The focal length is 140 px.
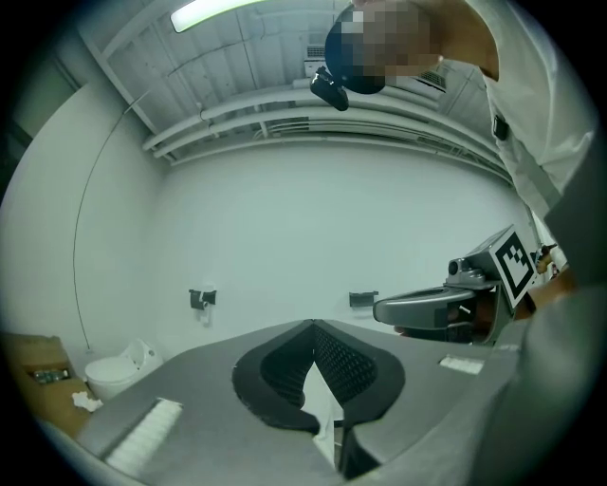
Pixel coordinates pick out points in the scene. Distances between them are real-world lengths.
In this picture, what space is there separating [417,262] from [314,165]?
3.843ft

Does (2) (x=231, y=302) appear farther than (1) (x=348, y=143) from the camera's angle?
No

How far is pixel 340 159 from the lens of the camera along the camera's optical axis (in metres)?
1.202

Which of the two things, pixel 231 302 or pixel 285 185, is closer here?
pixel 231 302

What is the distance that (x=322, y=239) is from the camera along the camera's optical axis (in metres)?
0.988

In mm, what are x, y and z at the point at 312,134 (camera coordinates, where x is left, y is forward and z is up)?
(-58, 1210, 1073)

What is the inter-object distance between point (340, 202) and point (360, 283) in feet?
2.013

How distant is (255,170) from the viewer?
1199 mm

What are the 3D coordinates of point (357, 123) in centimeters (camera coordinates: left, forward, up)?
(-48.9, 110.6, 115.7)

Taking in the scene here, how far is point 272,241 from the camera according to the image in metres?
0.996

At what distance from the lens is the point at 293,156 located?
1.232 m

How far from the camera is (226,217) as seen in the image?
106.7 cm

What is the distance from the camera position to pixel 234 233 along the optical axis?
1.023 metres

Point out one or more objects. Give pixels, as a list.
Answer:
- tube light (210, 11)

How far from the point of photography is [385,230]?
994mm

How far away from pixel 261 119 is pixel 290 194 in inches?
29.46

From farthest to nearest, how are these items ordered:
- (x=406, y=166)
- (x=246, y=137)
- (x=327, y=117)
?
(x=246, y=137) > (x=406, y=166) > (x=327, y=117)

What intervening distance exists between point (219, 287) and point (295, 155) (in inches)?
51.54
